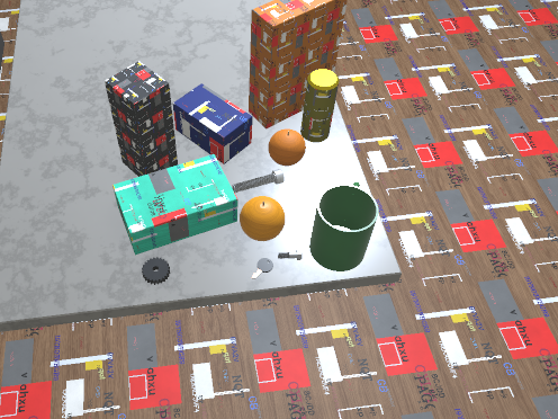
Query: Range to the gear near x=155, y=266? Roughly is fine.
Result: Approximately 90 cm
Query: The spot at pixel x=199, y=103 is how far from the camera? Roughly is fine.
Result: Approximately 104 cm
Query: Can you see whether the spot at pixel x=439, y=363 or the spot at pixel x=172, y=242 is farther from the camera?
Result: The spot at pixel x=439, y=363
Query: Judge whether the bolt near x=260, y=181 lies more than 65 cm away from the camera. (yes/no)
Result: Yes
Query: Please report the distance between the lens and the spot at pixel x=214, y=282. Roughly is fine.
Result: Approximately 90 cm
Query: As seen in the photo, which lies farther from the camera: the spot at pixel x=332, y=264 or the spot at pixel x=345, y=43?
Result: The spot at pixel x=345, y=43
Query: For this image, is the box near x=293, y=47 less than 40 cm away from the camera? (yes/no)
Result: No
